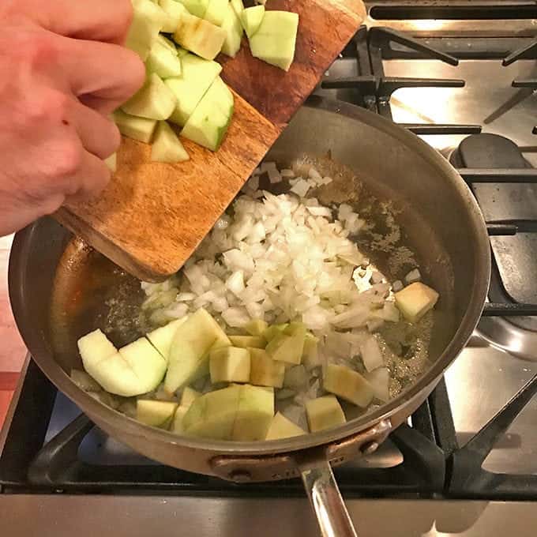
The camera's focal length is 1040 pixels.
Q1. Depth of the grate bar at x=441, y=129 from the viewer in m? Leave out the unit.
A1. 0.80

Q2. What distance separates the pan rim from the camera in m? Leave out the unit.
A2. 0.58

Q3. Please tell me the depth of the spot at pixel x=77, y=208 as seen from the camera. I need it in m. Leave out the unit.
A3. 0.68

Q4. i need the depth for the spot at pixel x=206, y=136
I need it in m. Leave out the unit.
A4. 0.71

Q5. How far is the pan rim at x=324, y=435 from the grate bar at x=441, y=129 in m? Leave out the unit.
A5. 0.32

